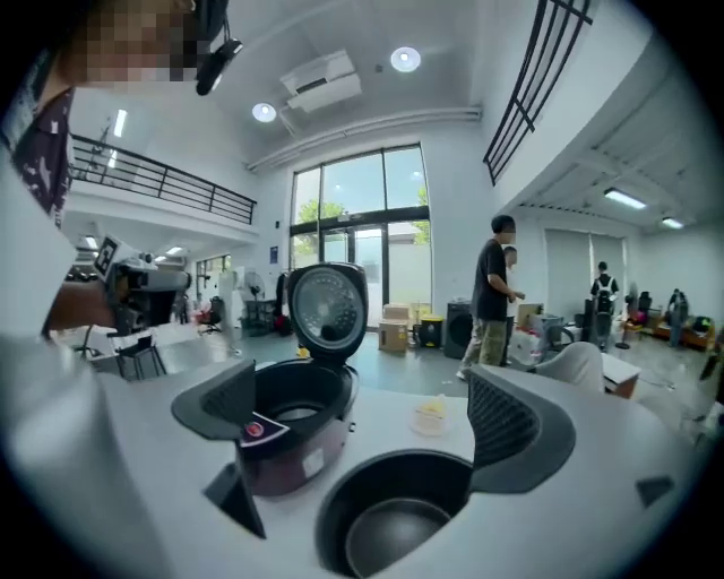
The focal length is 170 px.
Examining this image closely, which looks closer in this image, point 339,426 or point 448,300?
point 339,426

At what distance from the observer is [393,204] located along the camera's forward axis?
3569mm

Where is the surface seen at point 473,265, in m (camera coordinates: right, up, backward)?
(2.118, 0.362, -2.836)

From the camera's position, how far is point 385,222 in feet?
11.744

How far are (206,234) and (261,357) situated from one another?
125.95 inches

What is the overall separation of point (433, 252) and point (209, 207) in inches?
207.92

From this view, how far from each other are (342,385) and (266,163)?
586.4 centimetres

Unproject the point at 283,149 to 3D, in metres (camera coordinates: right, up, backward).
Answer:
(-2.016, 3.558, -3.590)

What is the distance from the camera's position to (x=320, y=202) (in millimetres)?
4116

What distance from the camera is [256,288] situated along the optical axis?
355.6 cm

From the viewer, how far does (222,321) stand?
445.5 centimetres

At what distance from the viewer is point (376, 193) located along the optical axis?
3.678 metres

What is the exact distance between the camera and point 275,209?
4257mm

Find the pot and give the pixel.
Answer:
(389, 519)

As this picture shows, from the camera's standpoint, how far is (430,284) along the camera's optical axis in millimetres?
3357

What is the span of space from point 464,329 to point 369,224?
2822 millimetres

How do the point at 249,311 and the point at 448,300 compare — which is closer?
the point at 448,300

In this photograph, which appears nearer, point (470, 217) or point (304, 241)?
point (470, 217)
